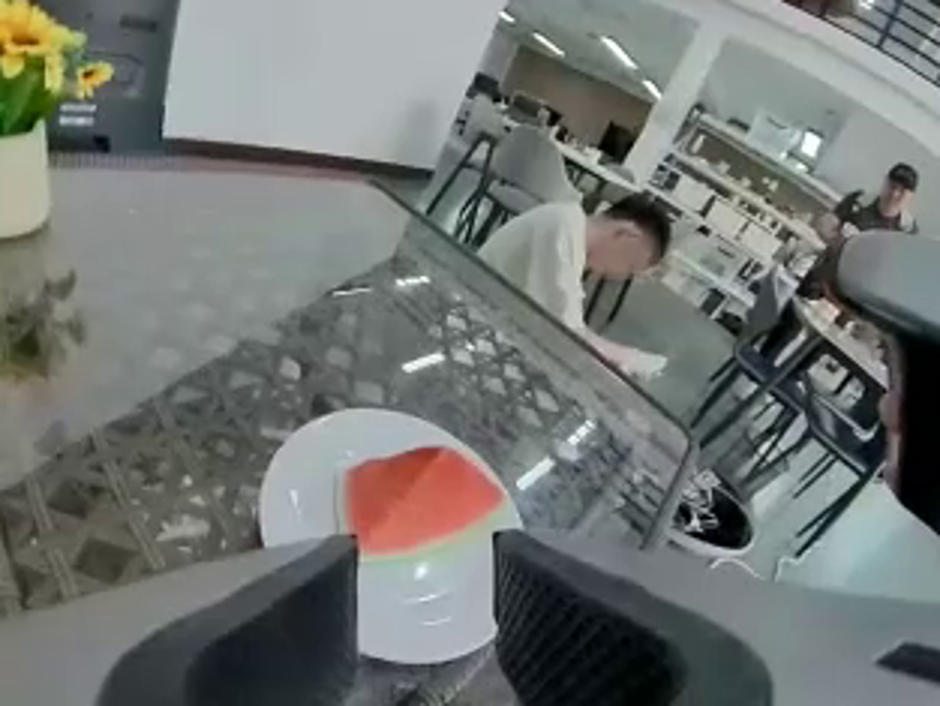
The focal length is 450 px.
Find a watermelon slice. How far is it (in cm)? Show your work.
Position in the image: (427, 494)
Endpoints: (347, 516), (487, 481)
Apparent span = √((487 − 347)² + (516 − 481)²) = 144 px
Actual span ≈ 7.1 cm
Distance from the camera = focal length × actual span ÷ apparent span = 450 × 7.1 ÷ 144 = 22.2 cm
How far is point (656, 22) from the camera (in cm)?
373.2
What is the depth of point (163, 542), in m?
0.182
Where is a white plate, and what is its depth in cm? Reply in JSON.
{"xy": [421, 608], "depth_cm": 20.2}
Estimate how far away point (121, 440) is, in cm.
21.3
